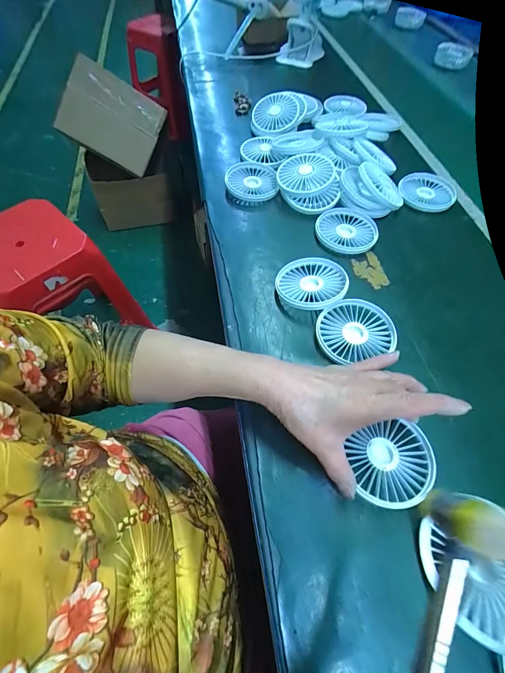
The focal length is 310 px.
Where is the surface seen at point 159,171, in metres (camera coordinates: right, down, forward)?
(-0.394, -0.698, 1.294)

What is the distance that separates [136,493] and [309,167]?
1.579 feet

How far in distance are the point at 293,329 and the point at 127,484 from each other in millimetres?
244

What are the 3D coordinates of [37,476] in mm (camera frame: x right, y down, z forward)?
(-114, 74, 162)

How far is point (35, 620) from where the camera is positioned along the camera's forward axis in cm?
13.3

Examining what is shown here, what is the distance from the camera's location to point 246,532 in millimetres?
424

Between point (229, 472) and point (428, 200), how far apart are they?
0.538 m

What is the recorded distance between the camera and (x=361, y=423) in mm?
245

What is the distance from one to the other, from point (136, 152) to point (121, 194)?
35.4 cm

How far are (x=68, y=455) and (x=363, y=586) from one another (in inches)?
9.76

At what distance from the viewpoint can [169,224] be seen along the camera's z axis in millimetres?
1465

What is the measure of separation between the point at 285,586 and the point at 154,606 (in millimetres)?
114

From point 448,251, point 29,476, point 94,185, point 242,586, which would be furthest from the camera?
point 94,185

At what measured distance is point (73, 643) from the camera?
0.457 feet

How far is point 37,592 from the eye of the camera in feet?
0.453

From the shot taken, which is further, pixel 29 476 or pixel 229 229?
pixel 229 229

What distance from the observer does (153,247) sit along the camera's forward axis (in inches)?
56.03

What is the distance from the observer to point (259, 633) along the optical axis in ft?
1.241

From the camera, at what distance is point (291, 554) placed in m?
0.257

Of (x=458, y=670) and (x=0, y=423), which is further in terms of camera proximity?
(x=458, y=670)

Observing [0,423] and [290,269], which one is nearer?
[0,423]

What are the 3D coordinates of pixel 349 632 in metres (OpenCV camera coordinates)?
(0.075, 0.228, 0.235)

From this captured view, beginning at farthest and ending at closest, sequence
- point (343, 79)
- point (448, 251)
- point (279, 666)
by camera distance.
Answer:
point (343, 79), point (448, 251), point (279, 666)
